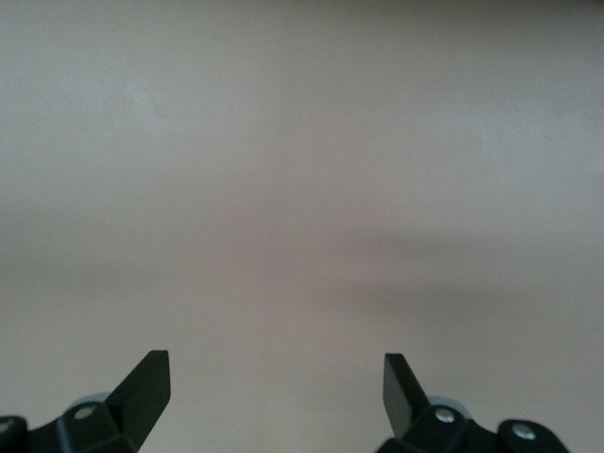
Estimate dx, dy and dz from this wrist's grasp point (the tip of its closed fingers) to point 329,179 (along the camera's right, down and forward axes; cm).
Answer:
(4.7, -12.9, 35.9)

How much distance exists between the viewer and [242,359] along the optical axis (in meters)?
0.569

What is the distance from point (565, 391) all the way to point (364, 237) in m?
0.427

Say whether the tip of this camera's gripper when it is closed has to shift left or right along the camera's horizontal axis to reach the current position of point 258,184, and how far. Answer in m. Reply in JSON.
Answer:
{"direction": "left", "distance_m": 0.055}

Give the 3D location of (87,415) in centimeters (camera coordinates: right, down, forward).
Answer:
(-6.3, 5.4, 10.5)

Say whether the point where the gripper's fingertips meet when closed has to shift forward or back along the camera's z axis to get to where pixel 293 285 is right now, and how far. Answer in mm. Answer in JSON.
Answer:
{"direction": "forward", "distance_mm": 385}

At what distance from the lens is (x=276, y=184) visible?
522mm

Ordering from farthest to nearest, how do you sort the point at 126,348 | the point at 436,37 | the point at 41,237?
the point at 126,348, the point at 41,237, the point at 436,37

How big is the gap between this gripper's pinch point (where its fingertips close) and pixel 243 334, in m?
0.419

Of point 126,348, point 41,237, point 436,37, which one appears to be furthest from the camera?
point 126,348

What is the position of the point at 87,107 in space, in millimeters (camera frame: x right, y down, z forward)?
(-297, -165, 495)

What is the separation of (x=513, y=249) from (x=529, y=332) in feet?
0.464

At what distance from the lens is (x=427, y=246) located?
54.4cm

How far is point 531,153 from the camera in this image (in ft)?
1.715

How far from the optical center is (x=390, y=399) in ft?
0.454

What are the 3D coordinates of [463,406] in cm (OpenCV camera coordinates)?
(26.0, 29.1, 59.1)

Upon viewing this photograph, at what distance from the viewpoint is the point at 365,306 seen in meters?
0.558

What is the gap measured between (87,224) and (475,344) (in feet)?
2.023

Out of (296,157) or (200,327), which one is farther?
(200,327)

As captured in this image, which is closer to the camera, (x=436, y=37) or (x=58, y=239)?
(x=436, y=37)

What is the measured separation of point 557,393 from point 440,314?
0.247m

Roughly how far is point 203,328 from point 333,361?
20.9cm

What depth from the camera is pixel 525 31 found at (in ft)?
1.613

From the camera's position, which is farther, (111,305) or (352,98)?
(111,305)

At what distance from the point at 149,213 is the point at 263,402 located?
1.131 ft

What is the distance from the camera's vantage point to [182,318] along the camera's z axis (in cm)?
55.4

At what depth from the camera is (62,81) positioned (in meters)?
0.488
